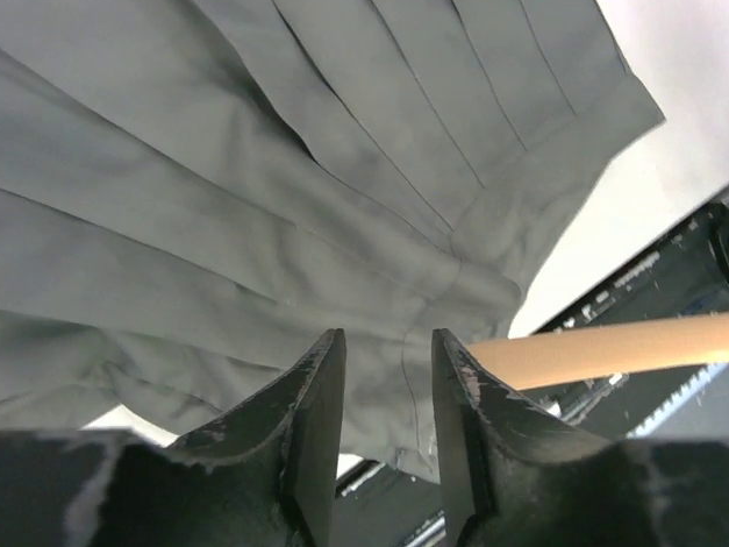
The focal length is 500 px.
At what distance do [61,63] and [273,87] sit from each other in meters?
0.093

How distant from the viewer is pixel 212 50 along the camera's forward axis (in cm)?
24.8

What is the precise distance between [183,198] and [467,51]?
0.612 ft

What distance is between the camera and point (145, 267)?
0.239 m

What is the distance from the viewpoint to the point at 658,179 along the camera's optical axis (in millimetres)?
370

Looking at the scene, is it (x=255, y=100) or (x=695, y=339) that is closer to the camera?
(x=695, y=339)

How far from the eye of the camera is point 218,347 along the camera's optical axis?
0.805 ft

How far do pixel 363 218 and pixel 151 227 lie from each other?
0.334 feet

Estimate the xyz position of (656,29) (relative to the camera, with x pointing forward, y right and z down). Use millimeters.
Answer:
(354, 215, -179)

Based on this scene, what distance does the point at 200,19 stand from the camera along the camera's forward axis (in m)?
0.244

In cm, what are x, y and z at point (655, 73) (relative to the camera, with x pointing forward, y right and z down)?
(35.8, 21.6, -14.8)

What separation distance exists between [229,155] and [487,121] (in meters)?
0.161

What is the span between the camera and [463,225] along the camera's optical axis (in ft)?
1.033

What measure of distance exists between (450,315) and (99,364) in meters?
0.183

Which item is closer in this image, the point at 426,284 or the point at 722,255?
the point at 426,284

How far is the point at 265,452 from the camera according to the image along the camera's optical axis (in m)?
0.064

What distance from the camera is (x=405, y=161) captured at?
300mm

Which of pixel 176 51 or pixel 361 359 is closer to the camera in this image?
pixel 176 51

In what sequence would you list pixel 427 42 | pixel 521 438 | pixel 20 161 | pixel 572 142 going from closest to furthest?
pixel 521 438 < pixel 20 161 < pixel 427 42 < pixel 572 142

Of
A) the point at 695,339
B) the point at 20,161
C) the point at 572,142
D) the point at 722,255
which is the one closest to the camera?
the point at 695,339

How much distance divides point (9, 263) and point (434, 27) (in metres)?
0.245

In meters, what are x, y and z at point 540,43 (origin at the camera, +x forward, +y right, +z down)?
(0.310, 0.111, -0.145)

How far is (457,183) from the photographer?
12.35 inches
